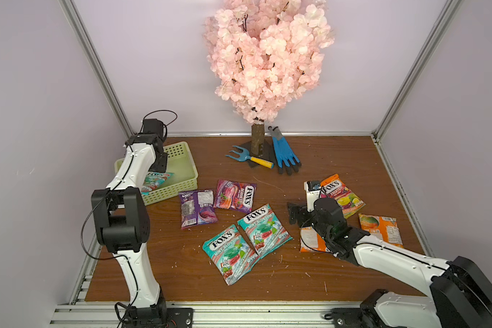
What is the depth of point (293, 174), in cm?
109.0
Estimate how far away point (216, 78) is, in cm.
76.2
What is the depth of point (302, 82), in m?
0.792
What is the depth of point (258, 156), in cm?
113.3
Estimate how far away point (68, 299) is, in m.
0.844
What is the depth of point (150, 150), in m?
0.675
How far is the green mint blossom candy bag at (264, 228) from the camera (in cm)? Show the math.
Opposite edges: (254, 210), (275, 247)
Physical span ~ 14.5 cm
Span in the image = sqrt((275 - 254)**2 + (247 - 210)**2) = 43 px
Focal length ~ 260 px
Depth = focal length * physical span / span in the image = 260 * 14.5 / 43 = 87.7 cm
